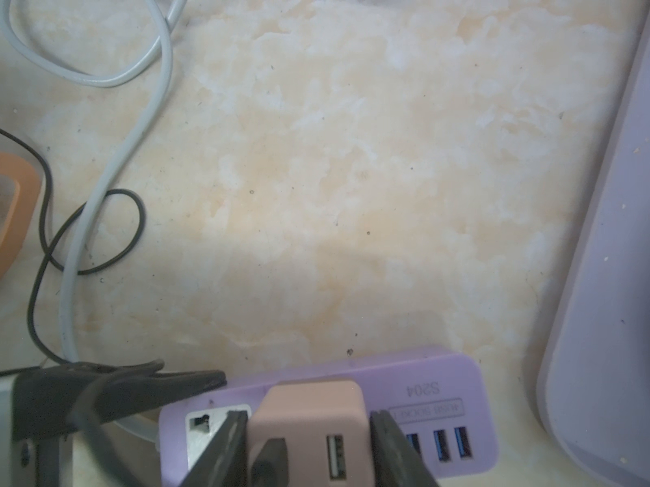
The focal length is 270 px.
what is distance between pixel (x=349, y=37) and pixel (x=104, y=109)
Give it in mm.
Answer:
Around 179 millimeters.
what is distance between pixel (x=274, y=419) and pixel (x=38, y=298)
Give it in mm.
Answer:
Around 191 millimeters.
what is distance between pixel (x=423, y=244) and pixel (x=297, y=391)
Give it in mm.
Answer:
Around 108 millimeters.
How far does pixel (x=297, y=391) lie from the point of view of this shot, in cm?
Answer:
Around 10.4 centimeters.
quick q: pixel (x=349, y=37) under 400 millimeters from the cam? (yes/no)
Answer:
Yes.
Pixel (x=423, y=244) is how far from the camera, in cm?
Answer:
Around 16.8 centimeters.
